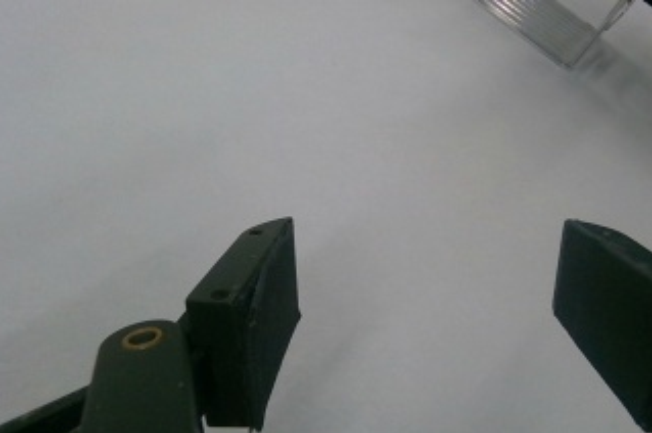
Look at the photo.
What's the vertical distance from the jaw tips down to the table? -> I'd estimate 6.6 cm.
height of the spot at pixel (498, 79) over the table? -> Its height is 0.0 cm.
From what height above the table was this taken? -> The camera is at 15.3 cm.
